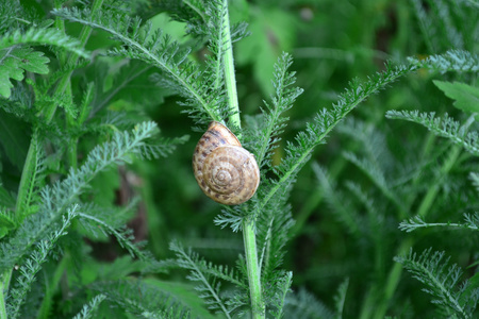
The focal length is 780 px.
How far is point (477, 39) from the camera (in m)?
0.398
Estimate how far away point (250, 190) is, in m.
0.294
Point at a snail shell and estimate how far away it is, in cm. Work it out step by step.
Location: (225, 167)
Opposite edges: (208, 128), (242, 202)
Size in the image = sqrt((242 - 208)^2 + (202 - 128)^2) = 81 px
Actual size: about 3.1 cm
Distance = focal length * actual size / size in the image = 780 * 3.1 / 81 = 29.9 cm
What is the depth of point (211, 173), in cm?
30.6
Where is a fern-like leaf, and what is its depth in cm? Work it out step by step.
Location: (155, 56)
Opposite edges: (53, 10), (221, 118)
Size in the image = sqrt((221 - 53)^2 + (118 - 10)^2) = 200 px
Actual size: about 7.4 cm
Distance = focal length * actual size / size in the image = 780 * 7.4 / 200 = 28.9 cm
